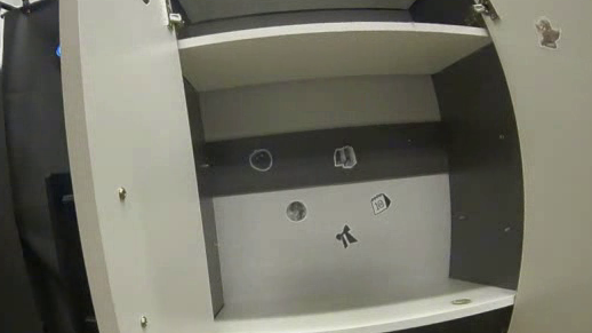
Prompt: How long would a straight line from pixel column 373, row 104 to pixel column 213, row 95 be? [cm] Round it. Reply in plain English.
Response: A straight line from pixel column 373, row 104 to pixel column 213, row 95 would be 31cm long.

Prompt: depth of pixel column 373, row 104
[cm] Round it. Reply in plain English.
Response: Pixel column 373, row 104 sits 71cm from the camera.

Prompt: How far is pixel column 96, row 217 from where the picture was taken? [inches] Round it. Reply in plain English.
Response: The z-distance from the camera to pixel column 96, row 217 is 7in.

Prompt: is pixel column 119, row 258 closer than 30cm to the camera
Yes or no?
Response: yes

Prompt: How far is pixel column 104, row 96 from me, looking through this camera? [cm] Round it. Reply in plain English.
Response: The estimated depth of pixel column 104, row 96 from the camera is 20cm.

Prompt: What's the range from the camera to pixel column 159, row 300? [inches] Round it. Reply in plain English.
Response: Seen from the camera, pixel column 159, row 300 lies at a depth of 10in.

